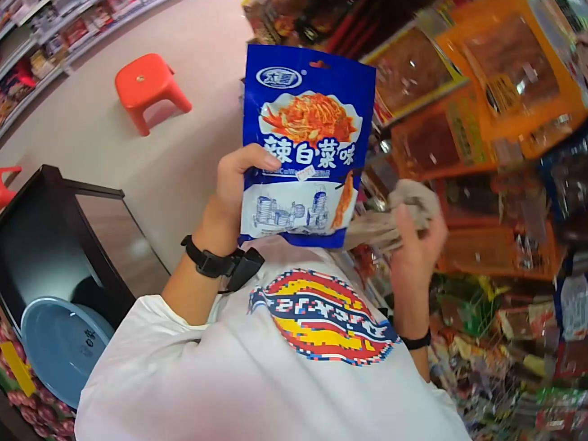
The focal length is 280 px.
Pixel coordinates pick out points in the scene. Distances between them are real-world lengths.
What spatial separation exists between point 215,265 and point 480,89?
428 millimetres

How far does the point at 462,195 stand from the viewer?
24.11 inches

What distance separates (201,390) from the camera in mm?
184

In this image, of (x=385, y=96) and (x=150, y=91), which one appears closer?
(x=385, y=96)

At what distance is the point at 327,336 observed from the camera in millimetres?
301

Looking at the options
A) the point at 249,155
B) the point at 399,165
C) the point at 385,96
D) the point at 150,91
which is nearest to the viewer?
the point at 249,155

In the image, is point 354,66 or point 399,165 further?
point 399,165

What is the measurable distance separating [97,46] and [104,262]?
63.14 inches

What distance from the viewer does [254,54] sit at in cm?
25.5

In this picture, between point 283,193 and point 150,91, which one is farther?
point 150,91

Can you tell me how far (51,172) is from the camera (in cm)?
69.2

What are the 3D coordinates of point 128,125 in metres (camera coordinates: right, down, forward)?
(-1.053, -0.607, 1.463)

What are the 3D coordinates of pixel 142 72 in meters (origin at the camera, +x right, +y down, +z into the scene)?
(-0.773, -0.776, 1.126)

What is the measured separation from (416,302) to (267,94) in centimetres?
32.3

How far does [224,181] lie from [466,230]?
0.567 metres

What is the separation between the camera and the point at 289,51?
260 mm

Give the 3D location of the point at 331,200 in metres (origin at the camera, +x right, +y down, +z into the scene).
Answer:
(0.047, -0.025, 0.344)

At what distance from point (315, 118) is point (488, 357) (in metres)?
1.134

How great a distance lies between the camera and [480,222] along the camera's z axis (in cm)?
53.2

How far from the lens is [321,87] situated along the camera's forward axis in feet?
0.924

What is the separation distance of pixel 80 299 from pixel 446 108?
4.050 ft

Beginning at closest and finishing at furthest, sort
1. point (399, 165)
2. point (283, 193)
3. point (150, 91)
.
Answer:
point (283, 193)
point (399, 165)
point (150, 91)

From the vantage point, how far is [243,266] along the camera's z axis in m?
0.375
